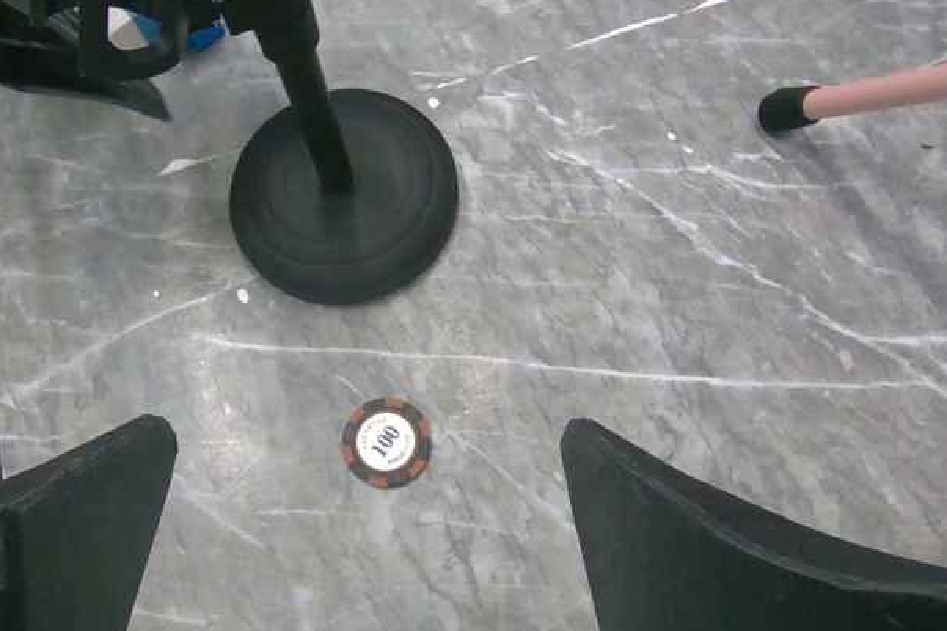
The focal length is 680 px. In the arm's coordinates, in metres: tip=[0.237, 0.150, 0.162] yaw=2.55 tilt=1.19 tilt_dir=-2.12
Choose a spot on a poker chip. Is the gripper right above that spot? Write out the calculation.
Poker chip: at (387, 430)
Going straight down, the gripper lands at: (417, 505)
Error right in the image ~ -0.013 m
Error up in the image ~ 0.034 m
Image right, in the arm's axes = (cos(yaw), sin(yaw)) = (cos(2.55), sin(2.55)) = (-0.830, 0.558)
Image up, in the arm's axes = (-sin(yaw), cos(yaw)) = (-0.558, -0.830)
Move = error right * image right + error up * image up = -0.013 * (-0.830, 0.558) + 0.034 * (-0.558, -0.830) = (-0.008, -0.035) m
New position = tip + move = (0.237, 0.150) + (-0.008, -0.035) = (0.229, 0.115) m
Length of the move = sqrt((-0.008)**2 + (-0.035)**2) = 0.036 m
Lined up (within 0.02 m)? 0.036 >= 0.02, so no
